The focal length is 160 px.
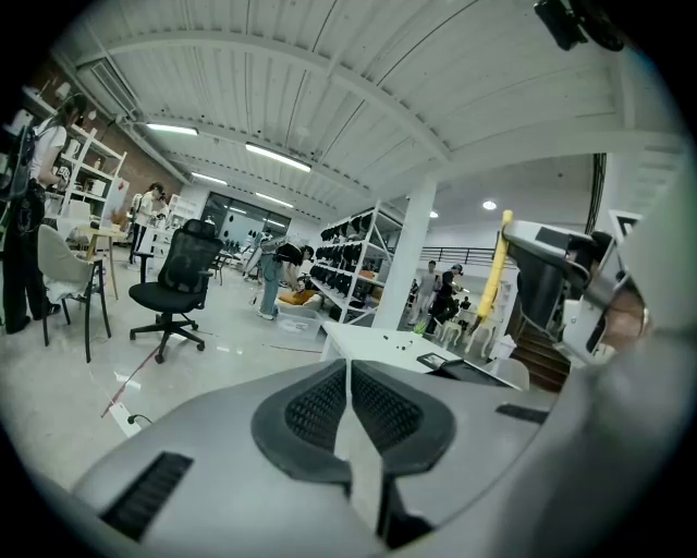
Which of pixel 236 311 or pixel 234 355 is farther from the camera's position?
pixel 236 311

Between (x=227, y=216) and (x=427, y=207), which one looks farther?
(x=227, y=216)

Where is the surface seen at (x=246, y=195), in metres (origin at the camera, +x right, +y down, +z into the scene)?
(-3.299, -2.718, 4.543)

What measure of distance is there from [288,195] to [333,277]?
12.168ft

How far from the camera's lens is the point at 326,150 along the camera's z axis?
2.492m

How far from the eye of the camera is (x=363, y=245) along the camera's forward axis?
2.000 m

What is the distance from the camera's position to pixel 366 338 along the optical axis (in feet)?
2.131

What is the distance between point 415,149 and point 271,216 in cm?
459.9

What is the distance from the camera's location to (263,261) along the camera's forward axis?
2.313 metres

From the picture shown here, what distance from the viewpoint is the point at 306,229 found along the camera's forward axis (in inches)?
205.80

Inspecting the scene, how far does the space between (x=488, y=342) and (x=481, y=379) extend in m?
3.359

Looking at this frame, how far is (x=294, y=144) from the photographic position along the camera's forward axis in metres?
2.446

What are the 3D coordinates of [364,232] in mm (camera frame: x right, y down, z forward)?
(239, -675, 2345)

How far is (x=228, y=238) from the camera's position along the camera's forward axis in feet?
15.001

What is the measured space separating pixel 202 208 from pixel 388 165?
18.841 ft

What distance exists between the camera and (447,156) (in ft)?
5.339

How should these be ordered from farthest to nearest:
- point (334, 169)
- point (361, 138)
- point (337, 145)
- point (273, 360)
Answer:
1. point (334, 169)
2. point (337, 145)
3. point (361, 138)
4. point (273, 360)

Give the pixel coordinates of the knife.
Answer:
(496,270)
